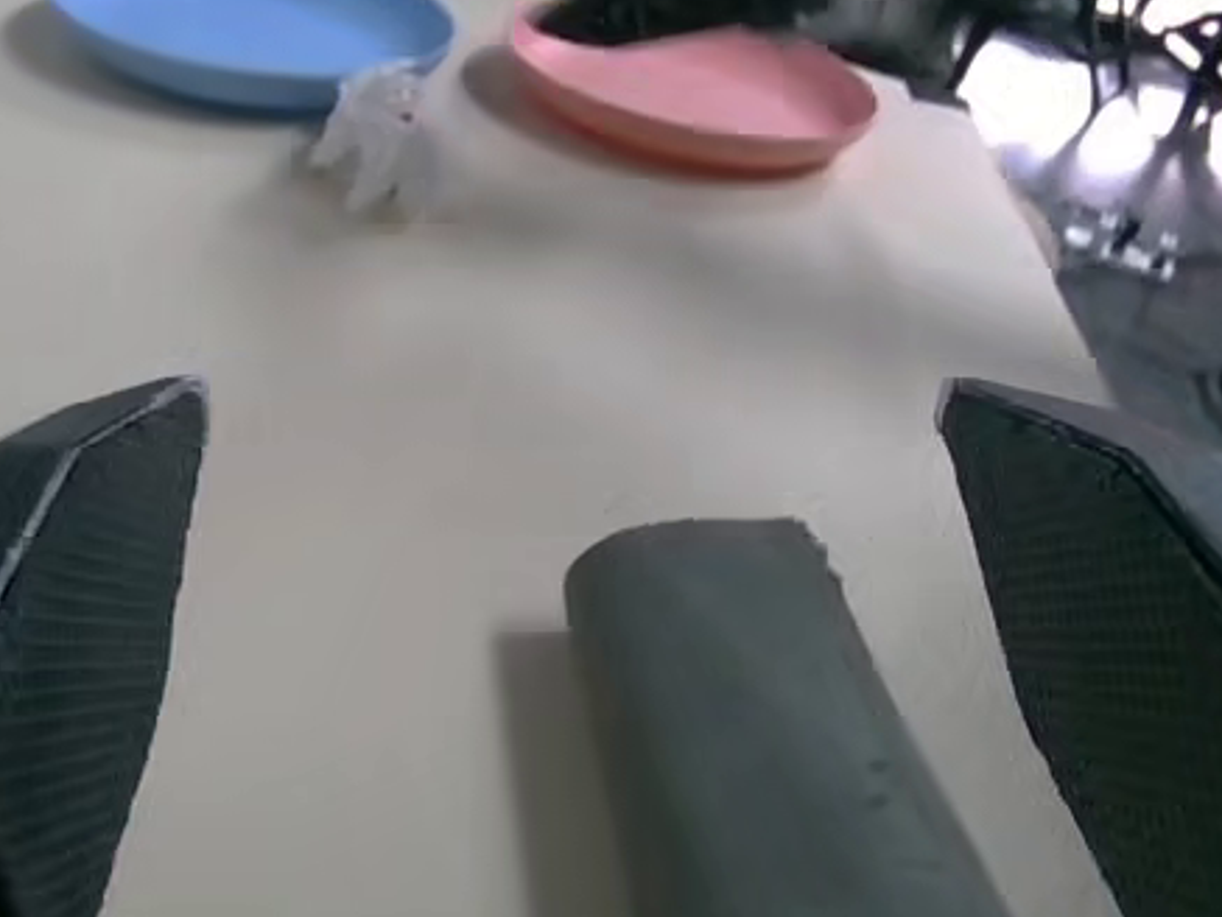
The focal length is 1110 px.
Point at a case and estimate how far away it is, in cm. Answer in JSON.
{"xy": [778, 759], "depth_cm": 19.6}
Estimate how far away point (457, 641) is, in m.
0.253
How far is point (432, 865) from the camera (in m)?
0.205
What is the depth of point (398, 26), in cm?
58.2
